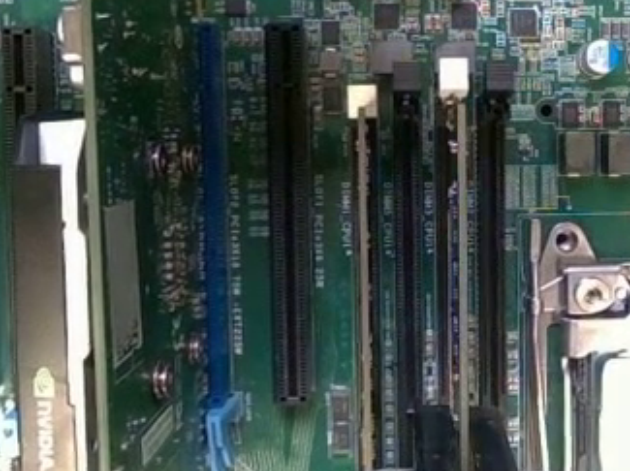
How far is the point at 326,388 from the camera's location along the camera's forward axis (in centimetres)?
19.3

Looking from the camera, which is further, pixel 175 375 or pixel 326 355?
pixel 326 355

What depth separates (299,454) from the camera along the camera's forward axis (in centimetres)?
19.5

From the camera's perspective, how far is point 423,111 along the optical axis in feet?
0.59

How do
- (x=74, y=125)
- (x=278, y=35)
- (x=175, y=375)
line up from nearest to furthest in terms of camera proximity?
(x=74, y=125), (x=175, y=375), (x=278, y=35)

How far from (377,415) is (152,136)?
90 millimetres

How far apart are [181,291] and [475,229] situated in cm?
7.0

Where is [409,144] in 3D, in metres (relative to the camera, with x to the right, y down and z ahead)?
(0.023, -0.022, 0.180)

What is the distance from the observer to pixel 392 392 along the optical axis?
0.620 feet

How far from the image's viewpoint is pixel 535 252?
0.18 metres

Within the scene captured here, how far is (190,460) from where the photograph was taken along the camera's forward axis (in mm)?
170

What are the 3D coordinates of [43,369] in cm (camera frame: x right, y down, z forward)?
(-4.2, 2.1, 12.4)

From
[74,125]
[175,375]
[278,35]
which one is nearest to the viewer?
[74,125]

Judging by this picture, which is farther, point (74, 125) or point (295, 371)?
point (295, 371)

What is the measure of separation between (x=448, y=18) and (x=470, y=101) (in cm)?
2.2

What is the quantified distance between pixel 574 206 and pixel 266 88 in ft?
0.27

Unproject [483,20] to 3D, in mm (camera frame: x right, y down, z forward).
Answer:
(41, -53, 181)

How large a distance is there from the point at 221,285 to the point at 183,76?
0.05 meters

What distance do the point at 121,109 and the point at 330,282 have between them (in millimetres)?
78

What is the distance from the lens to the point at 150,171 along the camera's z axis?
14.3cm

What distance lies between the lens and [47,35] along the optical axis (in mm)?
187

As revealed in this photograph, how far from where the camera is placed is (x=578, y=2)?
0.18 meters

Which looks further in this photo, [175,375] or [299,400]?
[299,400]
